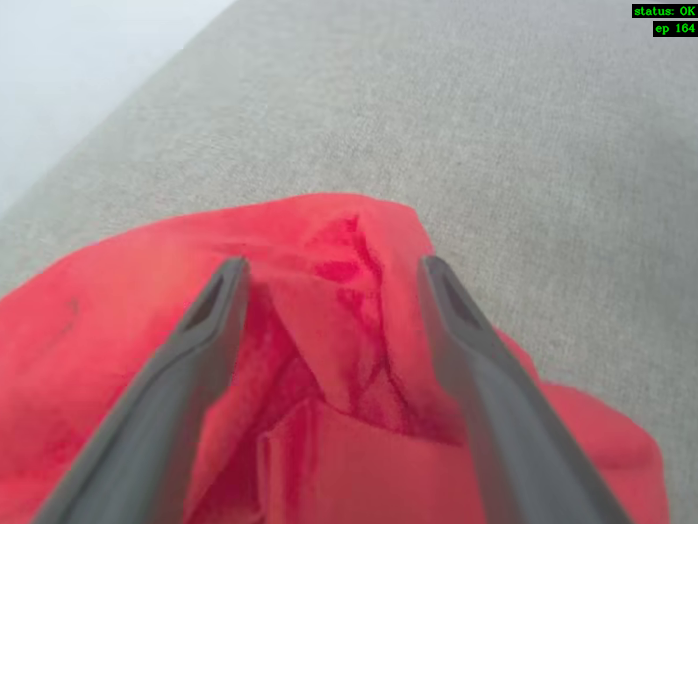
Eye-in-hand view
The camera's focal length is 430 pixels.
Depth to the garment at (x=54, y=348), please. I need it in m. 0.131 m.
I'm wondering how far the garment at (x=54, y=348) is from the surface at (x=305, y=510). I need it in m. 0.089 m.
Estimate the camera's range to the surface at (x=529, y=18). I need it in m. 0.329 m.
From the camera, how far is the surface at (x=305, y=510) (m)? 0.112 m.
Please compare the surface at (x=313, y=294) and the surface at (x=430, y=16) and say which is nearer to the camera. The surface at (x=313, y=294).
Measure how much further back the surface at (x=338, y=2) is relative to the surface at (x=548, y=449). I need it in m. 0.313 m.
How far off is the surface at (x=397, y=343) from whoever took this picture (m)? 0.120 m.
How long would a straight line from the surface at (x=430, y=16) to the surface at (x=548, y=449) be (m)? 0.364 m.
